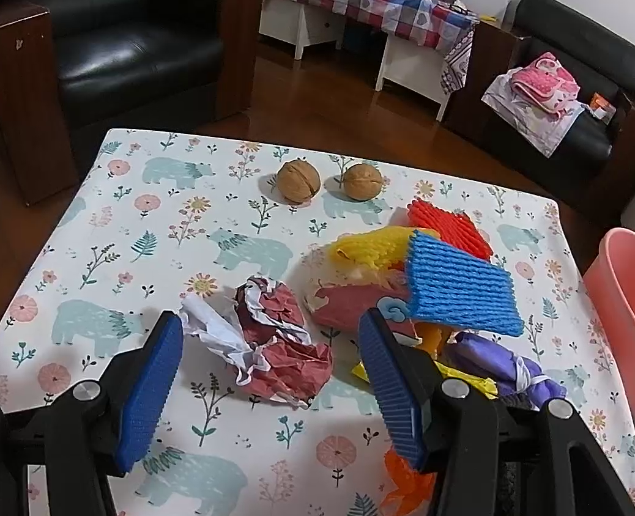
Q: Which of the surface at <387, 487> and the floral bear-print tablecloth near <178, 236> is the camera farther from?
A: The floral bear-print tablecloth near <178, 236>.
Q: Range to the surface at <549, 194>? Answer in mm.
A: Approx. 1389 mm.
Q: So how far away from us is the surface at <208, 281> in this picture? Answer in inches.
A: Approx. 10.0 in.
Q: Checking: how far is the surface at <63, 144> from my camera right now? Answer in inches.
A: Approx. 31.6 in.
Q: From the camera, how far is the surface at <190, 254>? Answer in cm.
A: Approx. 26.8 cm.
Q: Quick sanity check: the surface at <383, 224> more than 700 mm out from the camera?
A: No.
